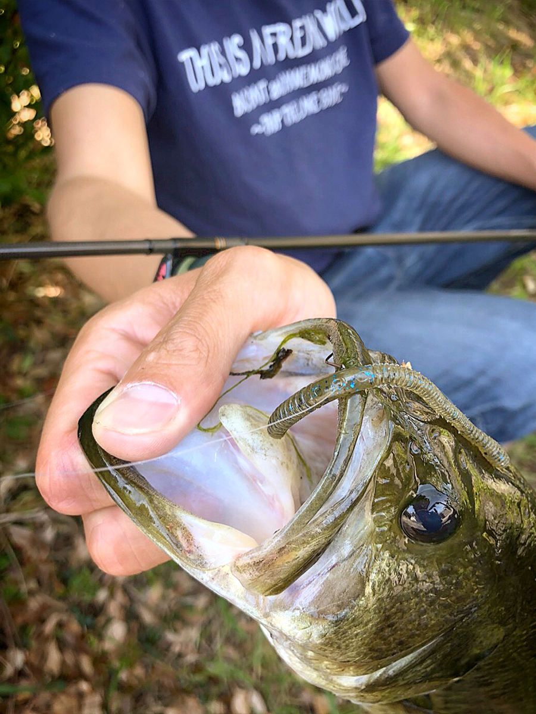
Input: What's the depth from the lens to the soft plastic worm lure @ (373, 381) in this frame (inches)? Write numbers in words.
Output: Eleven inches.
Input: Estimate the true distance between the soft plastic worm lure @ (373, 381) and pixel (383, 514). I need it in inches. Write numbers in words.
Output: Two inches.
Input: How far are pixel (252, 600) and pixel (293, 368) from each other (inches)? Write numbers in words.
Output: Four inches.
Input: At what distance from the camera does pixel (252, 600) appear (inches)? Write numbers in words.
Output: Twelve inches.
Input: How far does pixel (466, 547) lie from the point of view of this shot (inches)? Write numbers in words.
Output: Thirteen inches.
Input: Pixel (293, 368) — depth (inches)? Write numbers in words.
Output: Thirteen inches.
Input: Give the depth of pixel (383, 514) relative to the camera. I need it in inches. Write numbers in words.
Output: Twelve inches.
